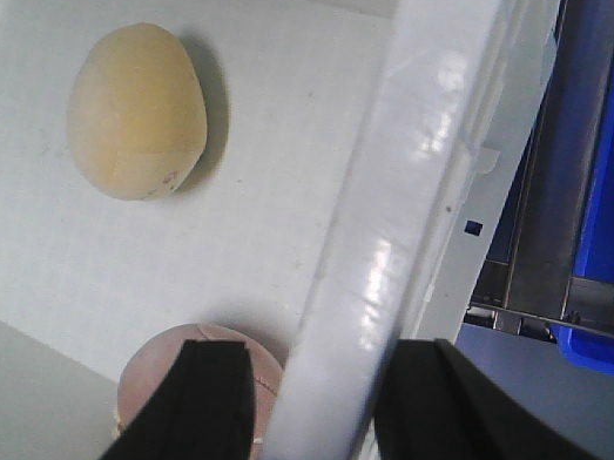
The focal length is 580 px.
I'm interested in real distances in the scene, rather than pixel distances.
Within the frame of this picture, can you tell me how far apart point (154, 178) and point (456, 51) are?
0.26 m

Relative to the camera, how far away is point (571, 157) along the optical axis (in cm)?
33.6

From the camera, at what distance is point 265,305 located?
329 millimetres

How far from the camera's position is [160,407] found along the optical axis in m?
0.09

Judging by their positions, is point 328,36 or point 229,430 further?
point 328,36

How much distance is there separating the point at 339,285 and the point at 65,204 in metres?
0.34

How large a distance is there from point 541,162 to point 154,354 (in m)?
0.24

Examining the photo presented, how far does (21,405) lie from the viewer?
1.079 ft

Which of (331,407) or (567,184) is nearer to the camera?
(331,407)

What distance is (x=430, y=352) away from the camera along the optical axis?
0.10 metres

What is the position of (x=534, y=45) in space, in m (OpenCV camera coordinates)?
(0.074, -0.060, 0.188)

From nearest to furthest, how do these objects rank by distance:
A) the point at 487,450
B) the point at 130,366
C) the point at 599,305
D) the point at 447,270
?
the point at 487,450 → the point at 447,270 → the point at 130,366 → the point at 599,305

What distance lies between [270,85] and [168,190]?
83 mm

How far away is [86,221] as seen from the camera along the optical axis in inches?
14.95

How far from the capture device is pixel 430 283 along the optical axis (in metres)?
0.22

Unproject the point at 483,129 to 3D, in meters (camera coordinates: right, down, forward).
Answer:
(0.041, -0.023, 0.135)

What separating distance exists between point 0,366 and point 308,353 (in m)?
0.34

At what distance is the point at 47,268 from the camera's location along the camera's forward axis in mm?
394

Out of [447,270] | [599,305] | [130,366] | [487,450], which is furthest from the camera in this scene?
[599,305]

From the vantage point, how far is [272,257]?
329 mm

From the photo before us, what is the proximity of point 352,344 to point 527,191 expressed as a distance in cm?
28.5

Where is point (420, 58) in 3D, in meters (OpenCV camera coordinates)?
(0.017, -0.025, 0.085)

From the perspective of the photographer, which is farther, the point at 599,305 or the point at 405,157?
the point at 599,305
